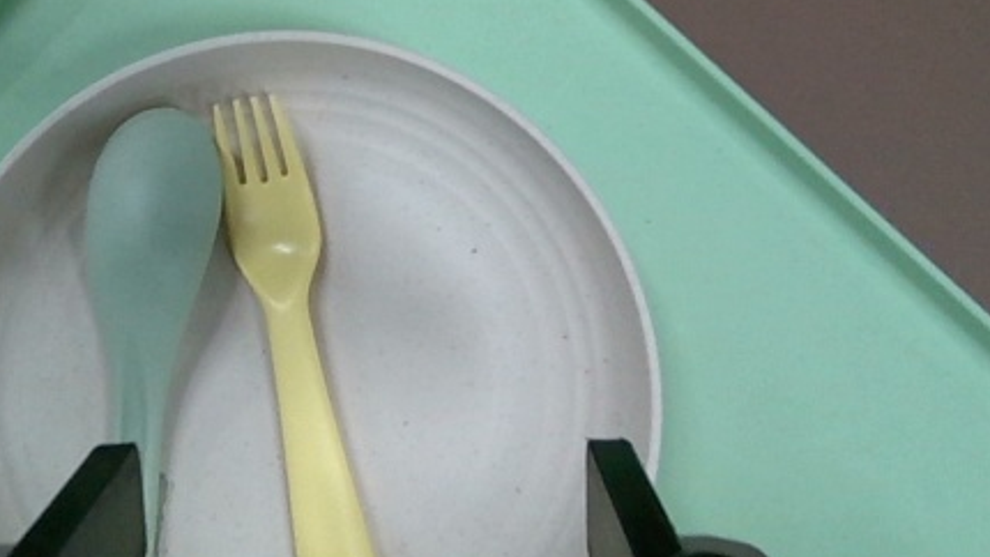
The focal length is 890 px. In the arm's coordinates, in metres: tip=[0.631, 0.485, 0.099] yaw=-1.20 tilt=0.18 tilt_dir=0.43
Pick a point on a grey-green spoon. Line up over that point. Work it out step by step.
Grey-green spoon: pixel (155, 194)
Where the gripper would land: (388, 379)
Error right in the image ≈ -0.059 m
Error up in the image ≈ 0.054 m
Image right, in the arm's axes = (cos(yaw), sin(yaw)) = (cos(-1.20), sin(-1.20)) = (0.362, -0.932)
Image up, in the arm's axes = (-sin(yaw), cos(yaw)) = (0.932, 0.362)
Move = error right × image right + error up × image up = -0.059 × (0.362, -0.932) + 0.054 × (0.932, 0.362) = (0.029, 0.075) m
Goal = tip + move = (0.631, 0.485) + (0.029, 0.075) = (0.660, 0.560) m
Distance to move = √(0.029² + 0.075²) = 0.080 m
Lined up before the move (within 0.02 m)? 0.080 ≥ 0.02, so no
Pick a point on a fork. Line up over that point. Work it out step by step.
Fork: pixel (272, 222)
Where the gripper would land: (388, 379)
Error right in the image ≈ -0.031 m
Error up in the image ≈ 0.046 m
Image right, in the arm's axes = (cos(yaw), sin(yaw)) = (cos(-1.20), sin(-1.20)) = (0.362, -0.932)
Image up, in the arm's axes = (-sin(yaw), cos(yaw)) = (0.932, 0.362)
Move = error right × image right + error up × image up = -0.031 × (0.362, -0.932) + 0.046 × (0.932, 0.362) = (0.032, 0.046) m
Goal = tip + move = (0.631, 0.485) + (0.032, 0.046) = (0.663, 0.531) m
Distance to move = √(0.032² + 0.046²) = 0.056 m
Lined up before the move (within 0.02 m)? 0.056 ≥ 0.02, so no
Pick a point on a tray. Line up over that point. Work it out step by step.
Tray: pixel (862, 429)
Where the gripper would land: (388, 379)
Error right in the image ≈ 0.140 m
Error up in the image ≈ -0.018 m
Image right, in the arm's axes = (cos(yaw), sin(yaw)) = (cos(-1.20), sin(-1.20)) = (0.362, -0.932)
Image up, in the arm's axes = (-sin(yaw), cos(yaw)) = (0.932, 0.362)
Move = error right × image right + error up × image up = 0.140 × (0.362, -0.932) + (-0.018) × (0.932, 0.362) = (0.034, -0.137) m
Goal = tip + move = (0.631, 0.485) + (0.034, -0.137) = (0.665, 0.348) m
Distance to move = √(0.034² + (-0.137)²) = 0.141 m
Lined up before the move (within 0.02 m)? 0.141 ≥ 0.02, so no
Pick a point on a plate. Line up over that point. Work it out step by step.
Plate: pixel (477, 302)
Where the gripper would land: (388, 379)
Error right in the image ≈ 0.026 m
Error up in the image ≈ 0.022 m
Image right, in the arm's axes = (cos(yaw), sin(yaw)) = (cos(-1.20), sin(-1.20)) = (0.362, -0.932)
Image up, in the arm's axes = (-sin(yaw), cos(yaw)) = (0.932, 0.362)
Move = error right × image right + error up × image up = 0.026 × (0.362, -0.932) + 0.022 × (0.932, 0.362) = (0.030, -0.016) m
Goal = tip + move = (0.631, 0.485) + (0.030, -0.016) = (0.661, 0.469) m
Distance to move = √(0.030² + (-0.016)²) = 0.034 m
Lined up before the move (within 0.02 m)? 0.034 ≥ 0.02, so no
